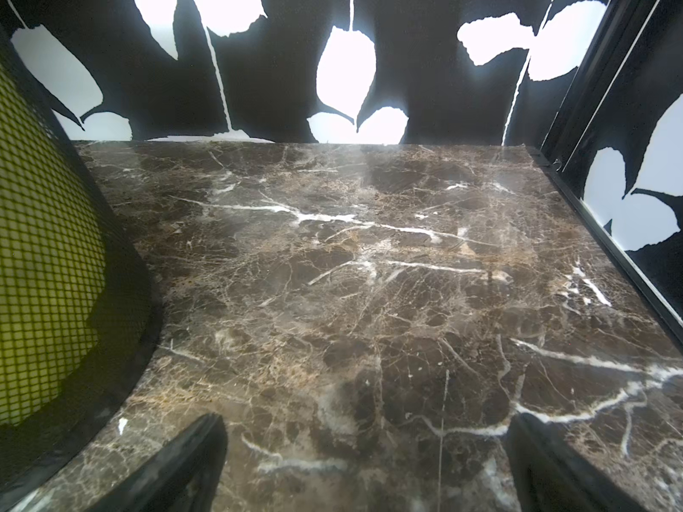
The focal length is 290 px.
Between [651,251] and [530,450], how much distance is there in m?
0.35

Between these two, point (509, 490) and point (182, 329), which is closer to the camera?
point (509, 490)

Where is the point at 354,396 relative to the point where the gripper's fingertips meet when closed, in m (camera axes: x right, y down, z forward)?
(0.001, 0.028, 0.081)

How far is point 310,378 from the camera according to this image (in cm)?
18.3

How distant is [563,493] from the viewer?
6.3cm

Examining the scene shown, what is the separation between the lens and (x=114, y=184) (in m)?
0.34

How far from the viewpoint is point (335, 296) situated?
22.4 centimetres

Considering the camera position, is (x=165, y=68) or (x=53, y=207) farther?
(x=165, y=68)

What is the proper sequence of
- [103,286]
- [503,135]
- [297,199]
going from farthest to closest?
[503,135]
[297,199]
[103,286]

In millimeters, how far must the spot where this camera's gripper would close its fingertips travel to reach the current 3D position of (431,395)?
96

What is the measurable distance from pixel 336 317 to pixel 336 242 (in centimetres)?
7.5

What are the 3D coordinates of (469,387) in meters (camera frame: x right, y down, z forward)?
(0.081, 0.077, 0.174)

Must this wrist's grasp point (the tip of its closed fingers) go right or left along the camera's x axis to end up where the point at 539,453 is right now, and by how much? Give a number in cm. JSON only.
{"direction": "right", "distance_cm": 4.4}

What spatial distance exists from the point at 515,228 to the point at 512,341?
12.2 centimetres

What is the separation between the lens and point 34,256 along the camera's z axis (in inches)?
5.37

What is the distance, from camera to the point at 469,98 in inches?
14.88

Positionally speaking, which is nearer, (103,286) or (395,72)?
(103,286)

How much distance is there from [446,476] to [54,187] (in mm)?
237

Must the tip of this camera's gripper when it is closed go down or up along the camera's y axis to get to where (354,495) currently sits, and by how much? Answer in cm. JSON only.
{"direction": "down", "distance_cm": 6.0}

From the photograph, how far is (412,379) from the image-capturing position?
7.05 inches

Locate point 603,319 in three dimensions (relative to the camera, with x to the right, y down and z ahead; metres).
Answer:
(0.197, 0.044, 0.199)

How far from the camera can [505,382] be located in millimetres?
174

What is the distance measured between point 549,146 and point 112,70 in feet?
1.97

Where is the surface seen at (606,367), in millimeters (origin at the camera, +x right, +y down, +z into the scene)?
(177, 69, 176)

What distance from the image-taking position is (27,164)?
0.14 metres

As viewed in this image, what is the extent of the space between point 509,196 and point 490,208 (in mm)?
33

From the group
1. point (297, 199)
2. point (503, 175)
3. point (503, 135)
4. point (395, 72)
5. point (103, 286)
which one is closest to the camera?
point (103, 286)
